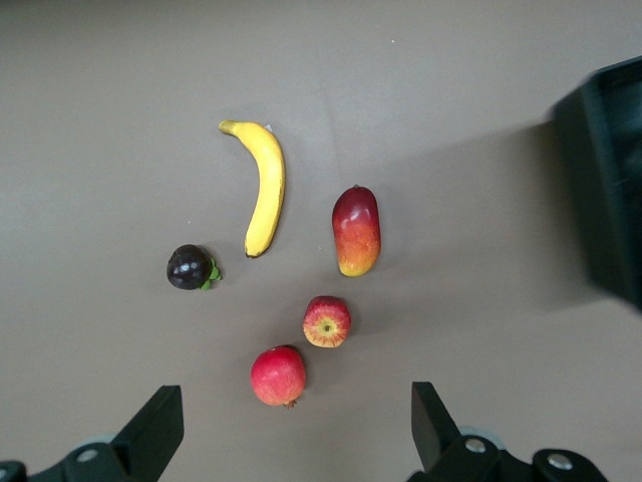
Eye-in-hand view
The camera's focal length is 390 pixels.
Question: What is the position of the banana relative to the gripper's fingertip point, as x, y, z in cm with camera axes x right, y down, z forward?
Answer: -7.9, -20.2, 35.3

Question: Determine where the small red apple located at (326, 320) lies with respect to the gripper's fingertips, reporting x, y, z in cm with camera axes x right, y down, z forward.
Answer: 1.3, 3.8, 35.2

